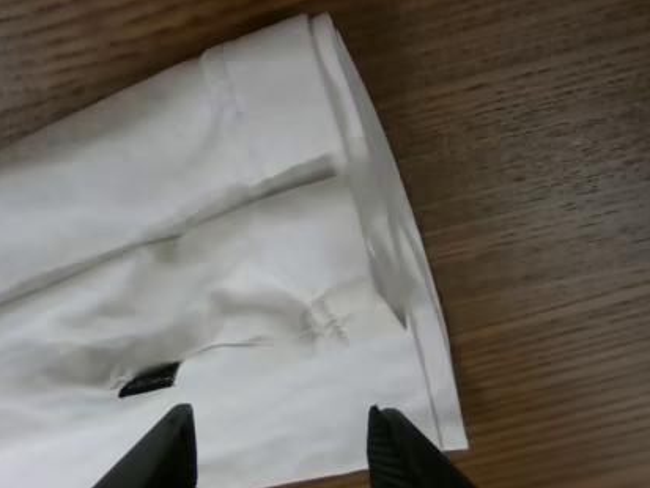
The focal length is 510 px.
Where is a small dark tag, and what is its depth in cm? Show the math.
Position in the image: (158, 378)
Edge pixels: (121, 388), (176, 373)
Apparent size = sqrt((176 - 121)^2 + (388 - 373)^2) = 57 px
Physical size ≈ 2.0 cm
Distance from the camera = focal length * physical size / apparent size = 510 * 2.0 / 57 = 17.9 cm
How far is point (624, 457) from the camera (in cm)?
22.1
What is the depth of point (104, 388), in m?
0.17
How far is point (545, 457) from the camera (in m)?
0.22
